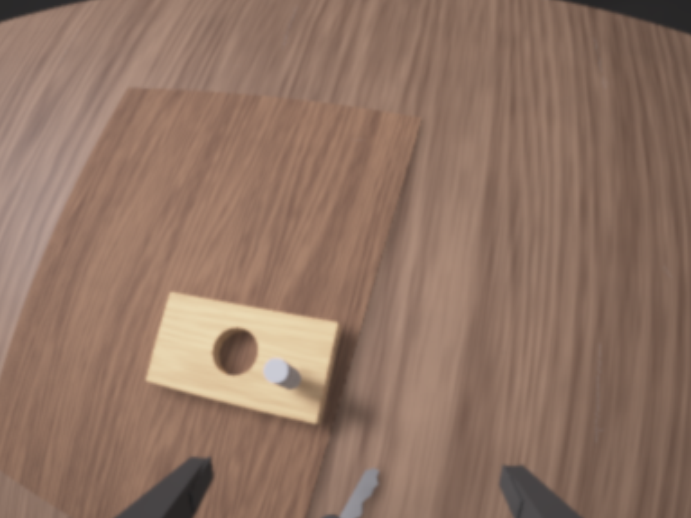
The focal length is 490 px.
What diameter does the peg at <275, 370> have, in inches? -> 0.4 in
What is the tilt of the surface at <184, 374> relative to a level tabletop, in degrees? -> 0°
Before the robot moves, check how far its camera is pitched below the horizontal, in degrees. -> 67°
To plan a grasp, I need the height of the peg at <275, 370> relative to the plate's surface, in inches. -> 1.0 in
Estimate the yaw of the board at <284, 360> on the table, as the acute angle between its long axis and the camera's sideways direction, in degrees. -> 12°
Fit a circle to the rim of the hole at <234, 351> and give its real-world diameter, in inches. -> 1.0 in
